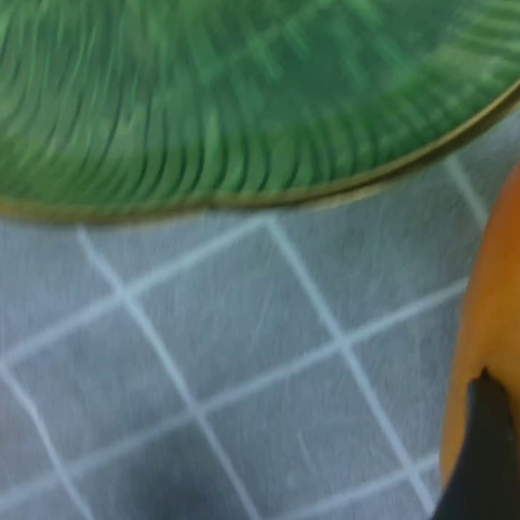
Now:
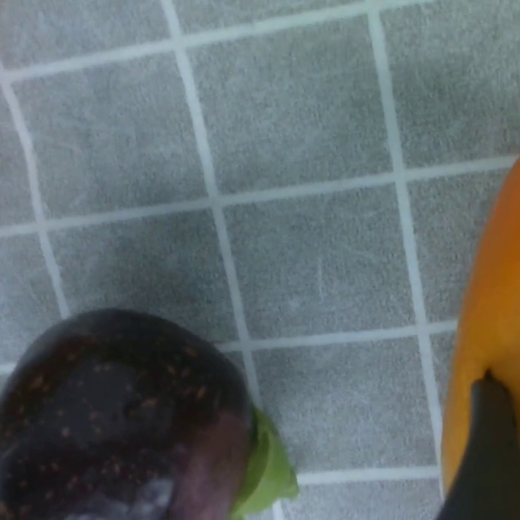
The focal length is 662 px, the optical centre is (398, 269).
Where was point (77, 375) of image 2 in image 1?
out of view
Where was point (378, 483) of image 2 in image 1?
out of view
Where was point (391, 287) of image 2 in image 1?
[367, 439]
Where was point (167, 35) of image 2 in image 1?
[112, 291]
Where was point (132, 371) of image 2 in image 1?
out of view
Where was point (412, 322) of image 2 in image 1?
[397, 464]
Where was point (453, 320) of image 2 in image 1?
[431, 453]
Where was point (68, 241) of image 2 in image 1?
[88, 481]
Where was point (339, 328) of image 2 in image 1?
[336, 488]
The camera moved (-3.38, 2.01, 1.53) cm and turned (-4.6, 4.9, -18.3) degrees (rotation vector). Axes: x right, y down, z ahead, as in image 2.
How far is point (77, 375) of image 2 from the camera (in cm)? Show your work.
In image 1: out of view, so can't triangulate
Depth ~ 13.1 cm
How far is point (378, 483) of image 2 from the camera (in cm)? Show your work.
In image 1: out of view, so can't triangulate
Depth ~ 18.0 cm
